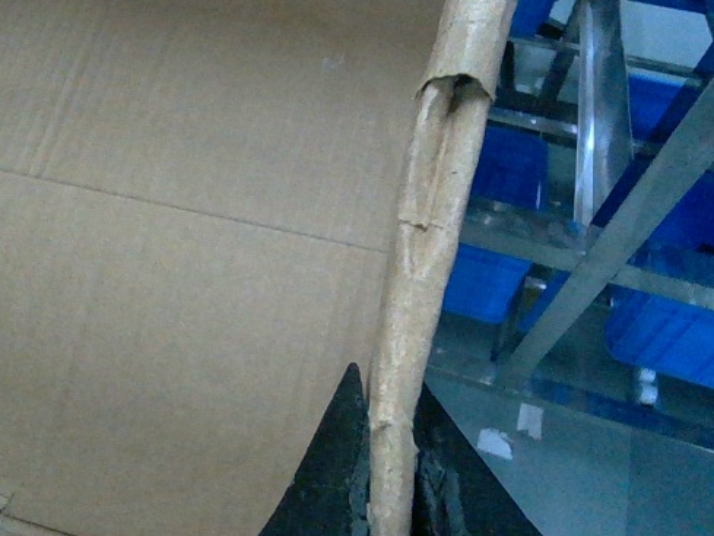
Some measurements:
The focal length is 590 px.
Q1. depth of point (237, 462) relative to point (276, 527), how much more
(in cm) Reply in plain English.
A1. 17.7 centimetres, approximately.

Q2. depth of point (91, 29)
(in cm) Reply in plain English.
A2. That's 30.3 centimetres.

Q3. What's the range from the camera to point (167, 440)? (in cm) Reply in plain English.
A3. I'd estimate 24.5 centimetres.

